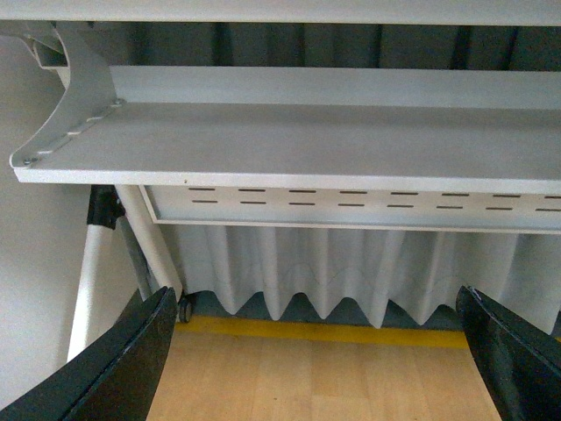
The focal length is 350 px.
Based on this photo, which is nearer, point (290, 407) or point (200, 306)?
point (290, 407)

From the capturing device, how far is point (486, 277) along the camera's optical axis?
2.561 feet

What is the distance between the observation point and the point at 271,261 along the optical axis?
778 millimetres

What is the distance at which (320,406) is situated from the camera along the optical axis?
69.1 cm

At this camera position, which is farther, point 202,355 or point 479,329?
point 202,355

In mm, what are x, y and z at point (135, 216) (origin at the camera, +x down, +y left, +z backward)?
(1, 253, -609)

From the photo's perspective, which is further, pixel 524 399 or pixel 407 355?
pixel 407 355

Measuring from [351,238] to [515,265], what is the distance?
1.312 ft

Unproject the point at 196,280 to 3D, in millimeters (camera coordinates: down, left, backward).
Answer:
(165, 213, -893)

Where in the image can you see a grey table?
(307, 141)

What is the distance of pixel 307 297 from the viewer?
865 mm

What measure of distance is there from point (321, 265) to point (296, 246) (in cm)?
7.1

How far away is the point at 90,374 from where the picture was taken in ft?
0.215

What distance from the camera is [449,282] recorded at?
0.835 m

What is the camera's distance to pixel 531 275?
79.4 cm

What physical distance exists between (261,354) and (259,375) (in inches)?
1.81

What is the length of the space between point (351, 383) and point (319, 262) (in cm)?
26.1

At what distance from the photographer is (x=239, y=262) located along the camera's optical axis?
839mm
